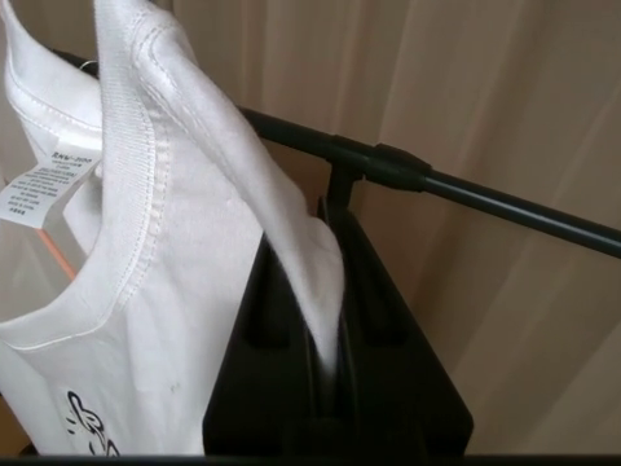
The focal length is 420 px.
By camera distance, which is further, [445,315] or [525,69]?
[445,315]

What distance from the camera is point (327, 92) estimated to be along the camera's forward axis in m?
0.612

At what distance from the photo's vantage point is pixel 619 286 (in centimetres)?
57.3

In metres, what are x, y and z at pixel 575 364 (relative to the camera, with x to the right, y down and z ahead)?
(0.399, 0.199, 0.656)

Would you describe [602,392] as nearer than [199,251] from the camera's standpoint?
No

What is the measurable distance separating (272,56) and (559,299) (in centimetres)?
54.5

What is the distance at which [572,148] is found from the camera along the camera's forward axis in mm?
511

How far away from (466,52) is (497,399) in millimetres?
584

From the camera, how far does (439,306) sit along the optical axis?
72.6 cm

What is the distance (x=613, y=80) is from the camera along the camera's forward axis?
463 millimetres

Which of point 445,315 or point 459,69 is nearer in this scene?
point 459,69

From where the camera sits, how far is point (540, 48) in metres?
0.478

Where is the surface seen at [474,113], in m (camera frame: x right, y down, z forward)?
(0.205, -0.151, 0.541)

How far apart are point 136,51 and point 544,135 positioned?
533 mm

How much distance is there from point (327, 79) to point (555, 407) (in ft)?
2.094

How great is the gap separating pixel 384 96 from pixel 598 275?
1.215 feet

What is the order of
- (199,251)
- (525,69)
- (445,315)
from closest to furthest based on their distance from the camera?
(199,251)
(525,69)
(445,315)

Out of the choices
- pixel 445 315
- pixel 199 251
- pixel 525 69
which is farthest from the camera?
pixel 445 315

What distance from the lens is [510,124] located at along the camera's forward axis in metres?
0.530

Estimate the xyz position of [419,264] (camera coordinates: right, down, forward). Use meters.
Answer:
(0.179, 0.052, 0.706)

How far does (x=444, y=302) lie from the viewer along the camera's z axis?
71.8cm

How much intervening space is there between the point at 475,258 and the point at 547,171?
0.168 m

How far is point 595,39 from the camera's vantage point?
1.484 ft
